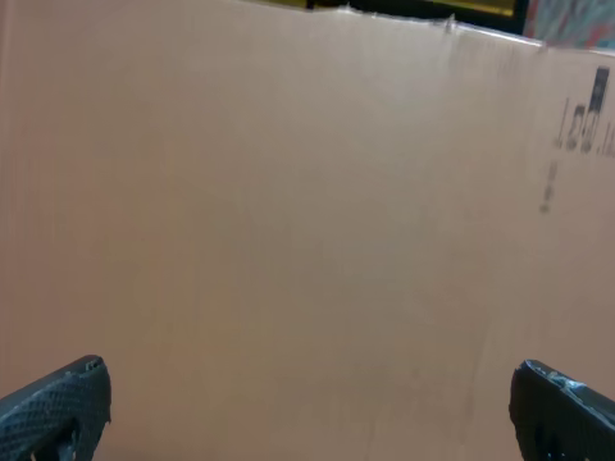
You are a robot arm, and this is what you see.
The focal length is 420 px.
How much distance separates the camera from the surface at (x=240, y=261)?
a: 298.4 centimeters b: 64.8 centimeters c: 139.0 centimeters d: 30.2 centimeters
b
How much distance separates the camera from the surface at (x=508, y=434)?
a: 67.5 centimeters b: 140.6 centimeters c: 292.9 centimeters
a
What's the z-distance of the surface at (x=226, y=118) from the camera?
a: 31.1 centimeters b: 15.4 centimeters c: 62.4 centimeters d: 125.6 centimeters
c
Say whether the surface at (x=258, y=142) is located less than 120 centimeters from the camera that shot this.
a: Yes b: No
a
